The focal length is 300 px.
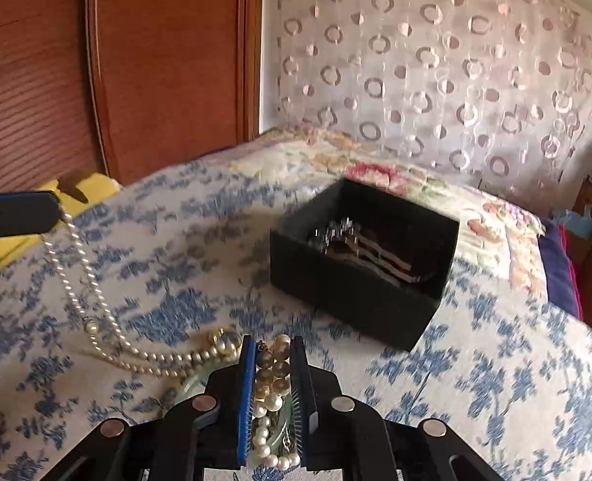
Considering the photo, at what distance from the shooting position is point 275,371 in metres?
0.112

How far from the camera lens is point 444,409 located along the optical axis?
0.163m

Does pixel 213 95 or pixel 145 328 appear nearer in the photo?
pixel 145 328

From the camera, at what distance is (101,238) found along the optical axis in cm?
28.8

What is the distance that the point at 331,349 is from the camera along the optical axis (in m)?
0.201

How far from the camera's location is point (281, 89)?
6.937 ft

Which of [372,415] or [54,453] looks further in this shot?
[54,453]

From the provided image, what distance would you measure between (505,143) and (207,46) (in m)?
1.792

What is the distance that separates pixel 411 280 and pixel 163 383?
0.211 m

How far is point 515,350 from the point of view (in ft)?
0.659

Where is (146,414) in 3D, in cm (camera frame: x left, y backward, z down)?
(9.3, -14.6, 10.8)

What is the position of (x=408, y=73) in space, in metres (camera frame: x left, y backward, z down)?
(-0.748, -1.638, -1.107)

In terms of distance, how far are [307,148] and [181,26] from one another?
744 mm

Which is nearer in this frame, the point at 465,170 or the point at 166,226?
the point at 166,226

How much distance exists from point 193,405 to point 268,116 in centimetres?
245.9

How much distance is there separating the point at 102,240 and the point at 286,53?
7.133 ft

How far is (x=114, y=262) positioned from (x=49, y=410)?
0.161 metres

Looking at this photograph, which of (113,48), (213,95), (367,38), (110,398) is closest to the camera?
(110,398)

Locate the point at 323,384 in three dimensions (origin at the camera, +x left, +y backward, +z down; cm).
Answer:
(-0.9, -8.6, 4.5)

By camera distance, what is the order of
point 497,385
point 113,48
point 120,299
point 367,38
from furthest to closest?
1. point 367,38
2. point 113,48
3. point 120,299
4. point 497,385

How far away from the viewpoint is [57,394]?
140mm

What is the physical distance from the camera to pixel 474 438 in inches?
5.61

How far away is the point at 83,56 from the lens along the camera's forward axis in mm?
573
